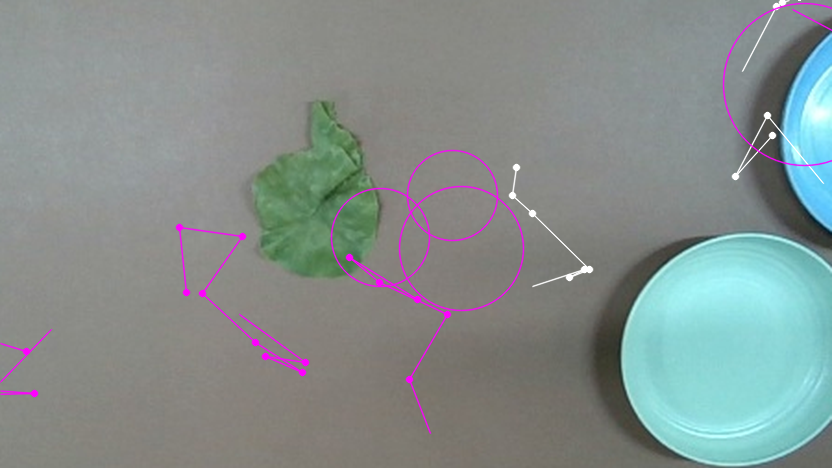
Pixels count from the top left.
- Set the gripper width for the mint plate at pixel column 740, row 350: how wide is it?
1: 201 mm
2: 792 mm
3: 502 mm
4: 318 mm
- 1
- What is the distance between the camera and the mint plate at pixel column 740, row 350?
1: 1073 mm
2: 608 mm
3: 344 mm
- 2
